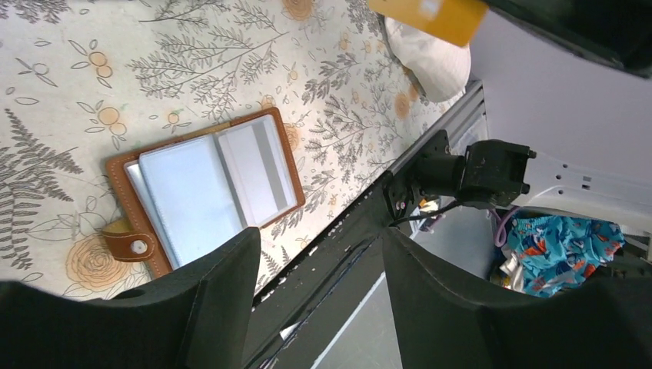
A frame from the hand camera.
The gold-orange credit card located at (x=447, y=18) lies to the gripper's right.
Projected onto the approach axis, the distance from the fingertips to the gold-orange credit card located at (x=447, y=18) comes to 6cm.
